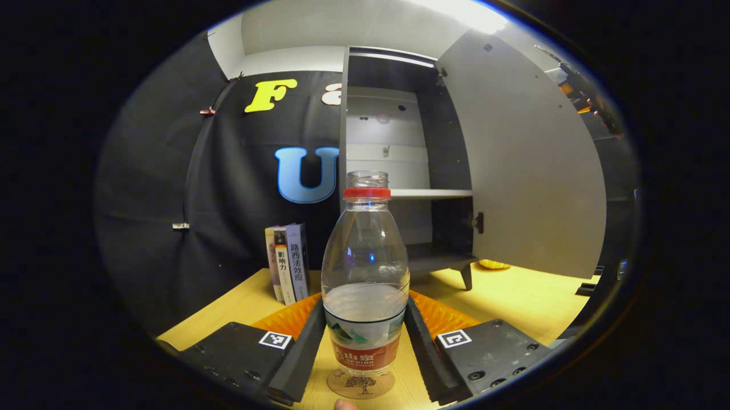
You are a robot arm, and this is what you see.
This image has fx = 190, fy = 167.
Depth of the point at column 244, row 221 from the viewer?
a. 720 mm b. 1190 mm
a.
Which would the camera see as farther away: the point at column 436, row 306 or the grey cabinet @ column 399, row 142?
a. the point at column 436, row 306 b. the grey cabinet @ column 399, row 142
b.
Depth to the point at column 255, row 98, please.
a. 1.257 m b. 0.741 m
b.
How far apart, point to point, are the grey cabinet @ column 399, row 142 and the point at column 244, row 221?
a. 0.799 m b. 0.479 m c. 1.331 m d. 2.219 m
a.
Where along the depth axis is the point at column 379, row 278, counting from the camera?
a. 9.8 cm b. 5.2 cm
a.
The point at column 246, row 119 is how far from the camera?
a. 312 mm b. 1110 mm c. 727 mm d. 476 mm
c.
